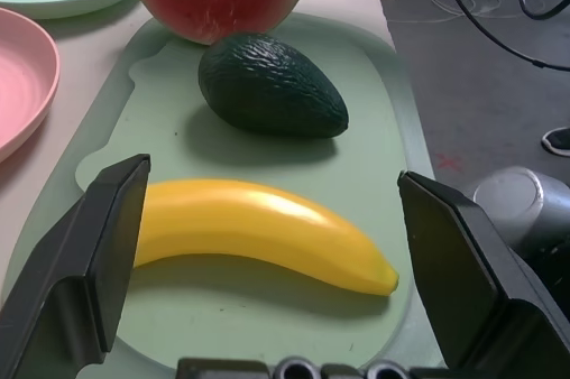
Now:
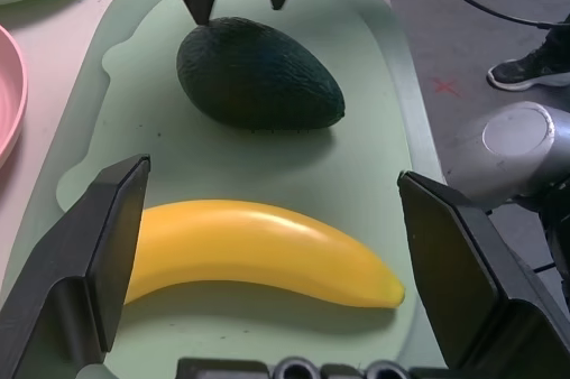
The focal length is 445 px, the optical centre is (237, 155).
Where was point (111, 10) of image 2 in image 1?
[141, 32]
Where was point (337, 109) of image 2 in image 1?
[341, 120]
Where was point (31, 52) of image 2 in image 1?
[66, 58]
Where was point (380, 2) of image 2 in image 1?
[386, 47]
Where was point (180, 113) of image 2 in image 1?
[195, 118]
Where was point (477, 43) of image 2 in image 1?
[481, 124]
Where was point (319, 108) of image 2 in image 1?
[325, 116]
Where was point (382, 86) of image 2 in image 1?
[385, 113]
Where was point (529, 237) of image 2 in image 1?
hidden
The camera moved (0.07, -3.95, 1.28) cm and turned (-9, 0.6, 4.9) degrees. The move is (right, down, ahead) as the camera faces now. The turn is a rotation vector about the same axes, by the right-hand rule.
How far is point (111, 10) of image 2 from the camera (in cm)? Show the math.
Match in image 1: (141, 32)
Lens distortion: small
Without the rotation = (141, 32) rotated by (9, -0.6, -4.9) degrees = (117, -38)
Shift in y = -38 - 10 = -48 px
Pixels from centre = -38 - 155 = -193 px
Depth = (focal length * move down - pixels from centre * move ahead) / shift = (445 * (-3.95) - (-193) * 1.28) / (-48) = (-1757.75 - (-247.04)) / (-48) = -1510.71 / (-48) = 31.5 cm
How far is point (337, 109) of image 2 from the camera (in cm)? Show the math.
Match in image 1: (341, 120)
Lens distortion: small
Without the rotation = (341, 120) rotated by (9, -0.6, -4.9) degrees = (332, 40)
Shift in y = 40 - 109 = -69 px
Pixels from centre = 40 - 155 = -115 px
Depth = (focal length * move down - pixels from centre * move ahead) / shift = (445 * (-3.95) - (-115) * 1.28) / (-69) = (-1757.75 - (-147.2)) / (-69) = -1610.55 / (-69) = 23.3 cm
